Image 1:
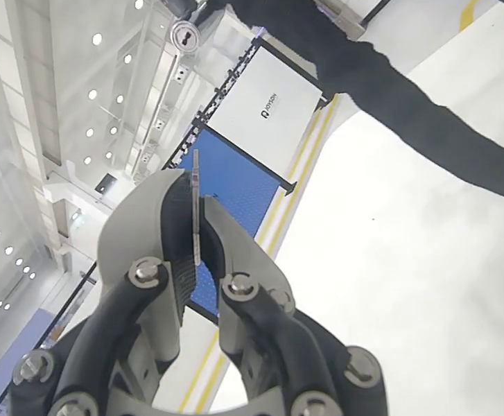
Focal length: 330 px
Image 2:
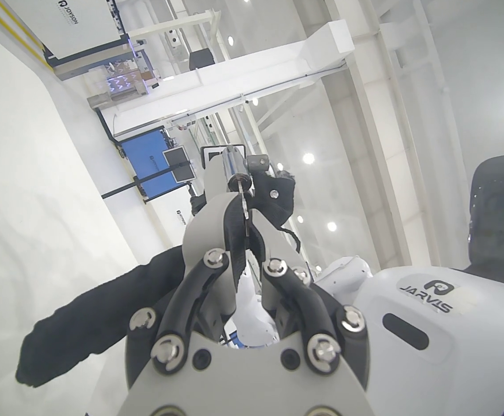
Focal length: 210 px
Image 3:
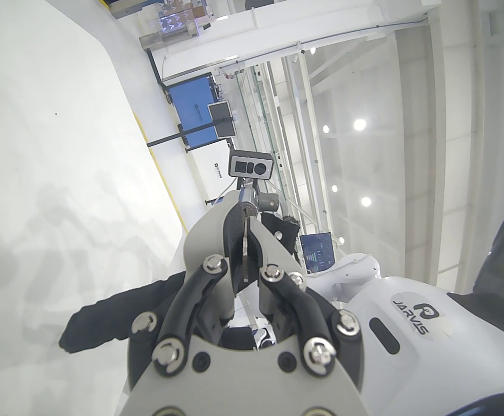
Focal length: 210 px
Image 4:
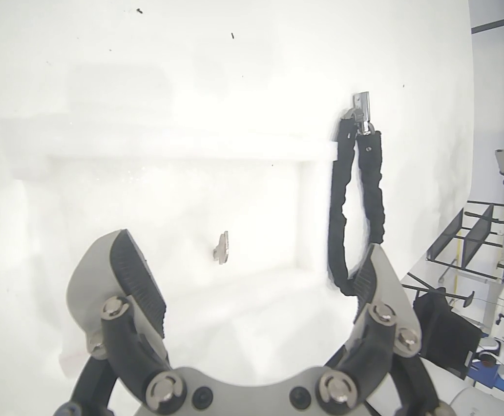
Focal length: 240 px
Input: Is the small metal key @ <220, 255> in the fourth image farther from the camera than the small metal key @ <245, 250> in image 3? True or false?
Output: true
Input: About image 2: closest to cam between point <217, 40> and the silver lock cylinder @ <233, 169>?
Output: the silver lock cylinder @ <233, 169>
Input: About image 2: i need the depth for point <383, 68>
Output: 3.915m
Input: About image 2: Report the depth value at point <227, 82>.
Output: 4.407m
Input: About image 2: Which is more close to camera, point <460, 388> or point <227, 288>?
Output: point <227, 288>
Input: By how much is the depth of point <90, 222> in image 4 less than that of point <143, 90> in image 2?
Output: 3.770m
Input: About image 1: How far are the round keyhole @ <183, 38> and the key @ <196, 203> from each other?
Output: 0.103m
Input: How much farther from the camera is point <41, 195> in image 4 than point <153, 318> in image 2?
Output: 0.081m
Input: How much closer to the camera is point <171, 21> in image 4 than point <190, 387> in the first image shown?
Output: 2.210m
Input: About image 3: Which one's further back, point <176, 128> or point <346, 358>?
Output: point <176, 128>
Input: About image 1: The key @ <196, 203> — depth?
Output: 0.123m
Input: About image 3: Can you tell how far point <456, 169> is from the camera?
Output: 3.619m
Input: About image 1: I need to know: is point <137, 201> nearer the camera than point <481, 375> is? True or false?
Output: true
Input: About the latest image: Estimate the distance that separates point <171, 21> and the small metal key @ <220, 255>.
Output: 0.196m
